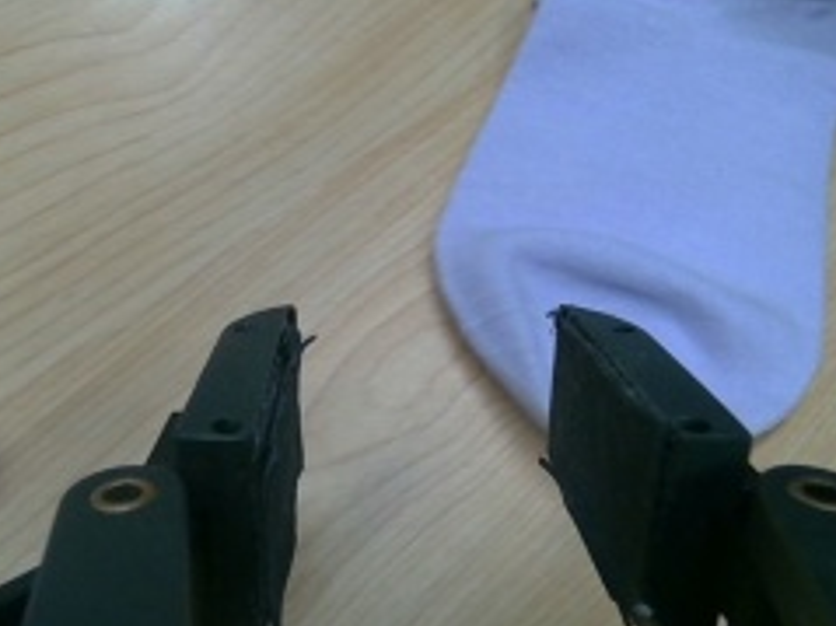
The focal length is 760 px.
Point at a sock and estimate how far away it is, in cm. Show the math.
Pixel: (641, 201)
Opposite edges: (479, 132), (823, 199)
Span in pixels = sqrt((823 - 479)**2 + (199 - 132)**2) = 350 px
Actual span ~ 8.1 cm
Distance from the camera = focal length * actual span / span in pixels = 760 * 8.1 / 350 = 17.6 cm
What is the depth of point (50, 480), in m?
0.137
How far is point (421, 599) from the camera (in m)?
0.130
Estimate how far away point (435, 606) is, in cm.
13.0
